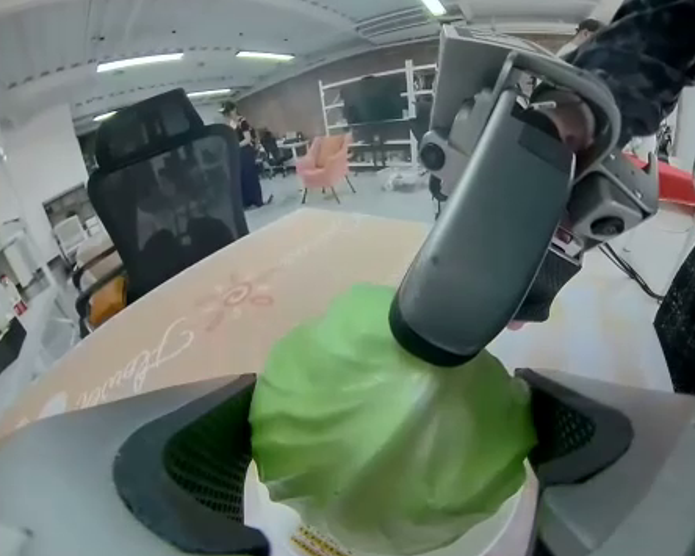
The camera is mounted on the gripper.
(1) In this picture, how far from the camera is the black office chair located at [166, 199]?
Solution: 0.619 m
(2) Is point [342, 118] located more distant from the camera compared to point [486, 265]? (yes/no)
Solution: yes
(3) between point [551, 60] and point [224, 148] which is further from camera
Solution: point [224, 148]
